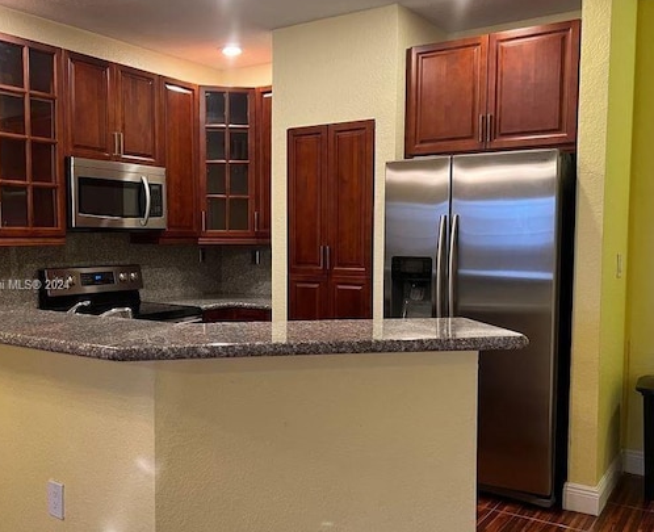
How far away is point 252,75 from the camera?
5.03 m

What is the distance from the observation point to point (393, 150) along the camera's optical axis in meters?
3.70

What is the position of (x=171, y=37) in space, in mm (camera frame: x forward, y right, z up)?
(4258, -981, 1437)

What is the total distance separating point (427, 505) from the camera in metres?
2.00

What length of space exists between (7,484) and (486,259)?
2.25 meters

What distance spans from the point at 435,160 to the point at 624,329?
1.43m

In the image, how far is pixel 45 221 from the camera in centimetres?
375

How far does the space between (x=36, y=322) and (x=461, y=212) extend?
6.67 ft

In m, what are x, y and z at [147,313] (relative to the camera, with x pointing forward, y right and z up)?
(4.13, -1.11, -0.29)

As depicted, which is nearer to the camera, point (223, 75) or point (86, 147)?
point (86, 147)

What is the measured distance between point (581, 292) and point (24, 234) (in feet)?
9.49

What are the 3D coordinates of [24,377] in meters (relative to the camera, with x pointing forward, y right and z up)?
(2.16, -0.98, -0.36)

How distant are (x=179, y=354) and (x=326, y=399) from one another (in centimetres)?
47

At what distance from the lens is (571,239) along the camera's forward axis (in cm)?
325

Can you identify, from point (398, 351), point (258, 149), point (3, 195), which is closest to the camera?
point (398, 351)

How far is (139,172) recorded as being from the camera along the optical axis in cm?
419

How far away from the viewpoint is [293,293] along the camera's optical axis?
407 centimetres

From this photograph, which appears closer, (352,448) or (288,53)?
(352,448)

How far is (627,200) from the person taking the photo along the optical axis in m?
3.59

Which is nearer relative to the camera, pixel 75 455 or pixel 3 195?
pixel 75 455

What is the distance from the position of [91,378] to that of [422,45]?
8.83ft

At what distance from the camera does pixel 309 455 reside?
1.93 metres

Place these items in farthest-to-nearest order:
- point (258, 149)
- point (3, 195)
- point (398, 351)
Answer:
point (258, 149) > point (3, 195) > point (398, 351)
